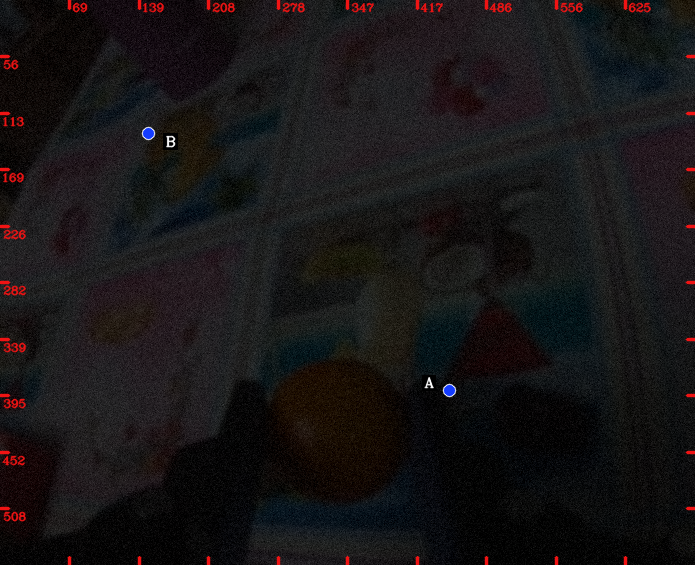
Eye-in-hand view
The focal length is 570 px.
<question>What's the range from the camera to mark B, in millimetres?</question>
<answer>394 mm</answer>
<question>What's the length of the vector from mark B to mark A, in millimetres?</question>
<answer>317 mm</answer>
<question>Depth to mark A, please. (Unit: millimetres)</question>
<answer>176 mm</answer>
